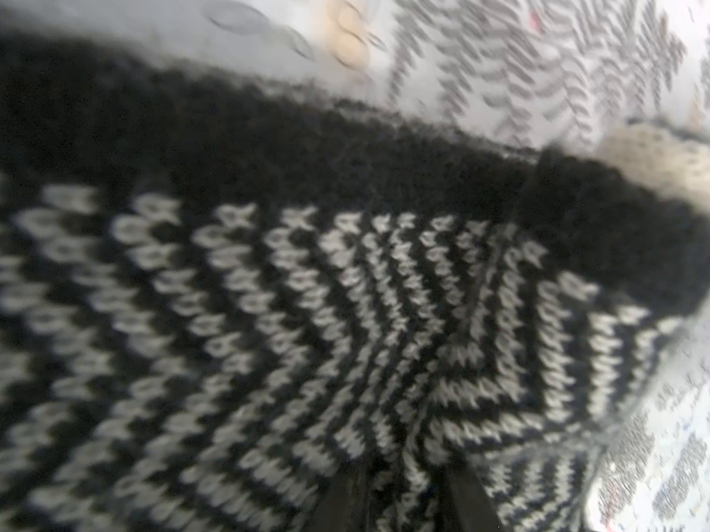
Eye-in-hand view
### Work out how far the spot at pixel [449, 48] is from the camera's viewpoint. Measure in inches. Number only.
3.6

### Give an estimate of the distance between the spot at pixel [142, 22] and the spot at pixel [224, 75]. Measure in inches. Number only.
0.6

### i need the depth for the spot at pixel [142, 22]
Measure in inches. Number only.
2.6

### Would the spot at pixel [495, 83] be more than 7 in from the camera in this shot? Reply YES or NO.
NO

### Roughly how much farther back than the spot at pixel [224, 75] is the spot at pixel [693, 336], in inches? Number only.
4.5

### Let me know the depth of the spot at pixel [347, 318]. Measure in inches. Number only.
3.2

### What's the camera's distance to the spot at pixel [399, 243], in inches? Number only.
3.2

